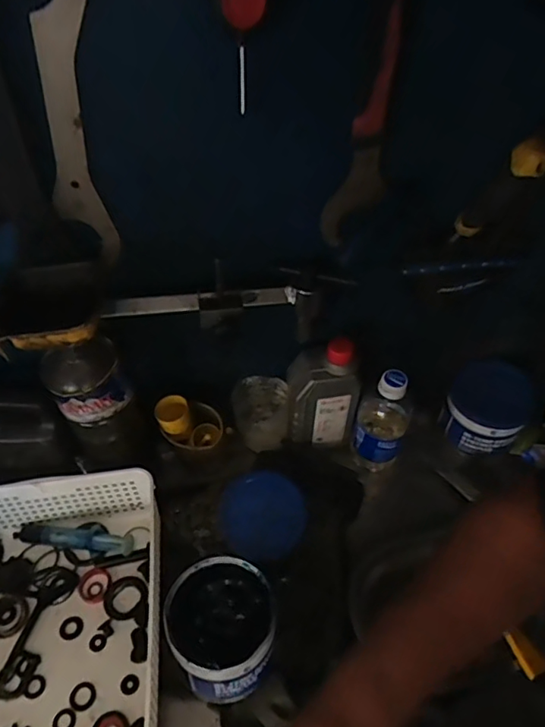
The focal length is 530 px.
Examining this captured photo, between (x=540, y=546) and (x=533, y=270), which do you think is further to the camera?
(x=533, y=270)

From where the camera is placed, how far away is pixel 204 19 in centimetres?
37.6

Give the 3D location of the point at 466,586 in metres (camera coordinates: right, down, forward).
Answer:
(0.144, 0.165, 0.396)

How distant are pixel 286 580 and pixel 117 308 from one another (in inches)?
13.56

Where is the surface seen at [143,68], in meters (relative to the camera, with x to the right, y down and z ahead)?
(-0.100, -0.230, 0.416)

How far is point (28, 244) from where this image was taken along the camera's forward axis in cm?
46.3

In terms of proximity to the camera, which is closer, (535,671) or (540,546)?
(540,546)

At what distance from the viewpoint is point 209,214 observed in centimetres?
50.1

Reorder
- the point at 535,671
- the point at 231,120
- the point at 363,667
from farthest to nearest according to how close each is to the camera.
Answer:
1. the point at 535,671
2. the point at 231,120
3. the point at 363,667

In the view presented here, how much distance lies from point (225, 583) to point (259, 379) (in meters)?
0.245

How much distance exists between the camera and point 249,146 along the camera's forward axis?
0.448 m

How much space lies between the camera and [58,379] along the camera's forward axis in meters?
0.511

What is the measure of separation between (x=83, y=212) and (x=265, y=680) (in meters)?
0.462

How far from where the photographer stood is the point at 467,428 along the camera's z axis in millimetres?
662

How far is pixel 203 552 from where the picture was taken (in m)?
0.610

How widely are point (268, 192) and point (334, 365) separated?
0.688ft

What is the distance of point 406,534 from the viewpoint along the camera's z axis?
2.070ft

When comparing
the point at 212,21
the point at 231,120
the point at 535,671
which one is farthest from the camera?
the point at 535,671

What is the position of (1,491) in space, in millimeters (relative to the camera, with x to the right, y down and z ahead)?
(-296, 139, 581)

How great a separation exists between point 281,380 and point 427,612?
34.5 cm

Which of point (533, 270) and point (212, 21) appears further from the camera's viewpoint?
point (533, 270)

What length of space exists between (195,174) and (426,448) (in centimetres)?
45.2

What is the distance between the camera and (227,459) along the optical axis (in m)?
0.699
